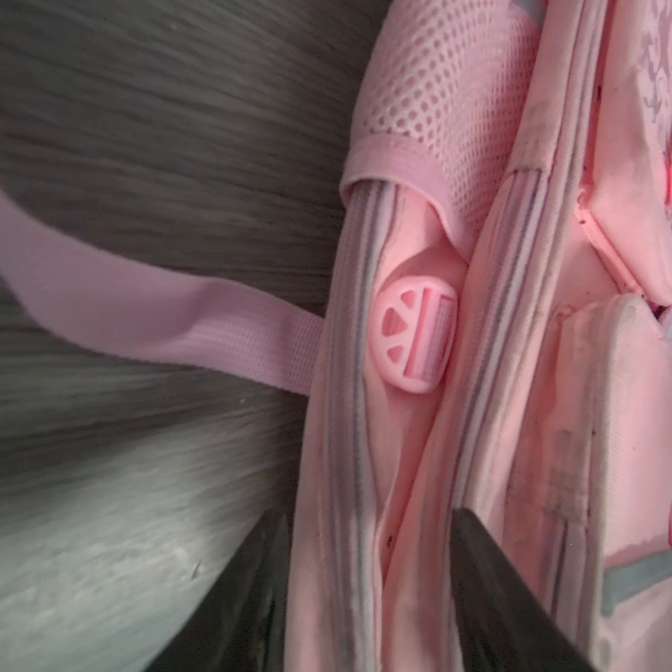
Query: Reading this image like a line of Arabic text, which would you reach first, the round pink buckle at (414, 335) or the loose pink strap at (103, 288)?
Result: the round pink buckle
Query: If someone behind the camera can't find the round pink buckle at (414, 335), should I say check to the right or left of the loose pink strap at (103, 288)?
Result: right
